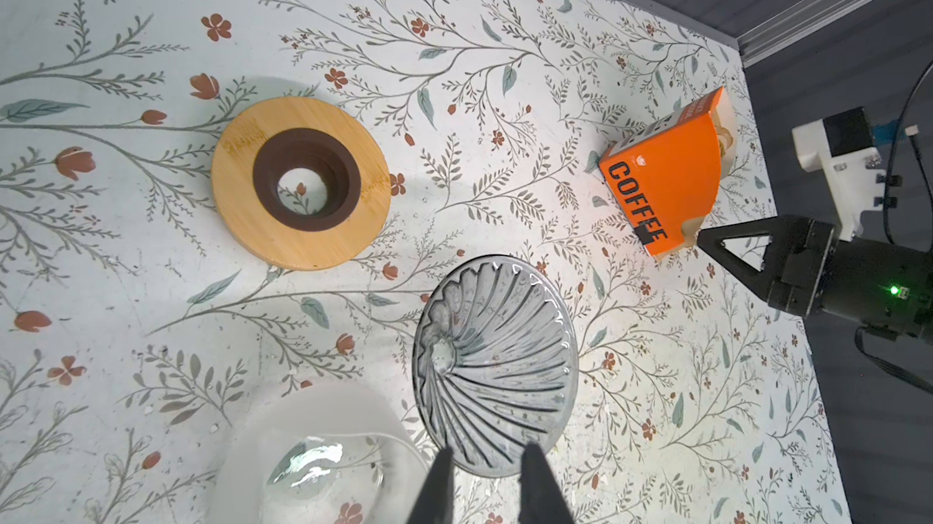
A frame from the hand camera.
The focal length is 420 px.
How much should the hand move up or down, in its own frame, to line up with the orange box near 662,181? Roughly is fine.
Move the gripper 5 cm down.

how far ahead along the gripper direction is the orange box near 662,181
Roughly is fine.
About 31 cm, forward only.

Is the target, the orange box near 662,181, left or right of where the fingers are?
I'm going with right.

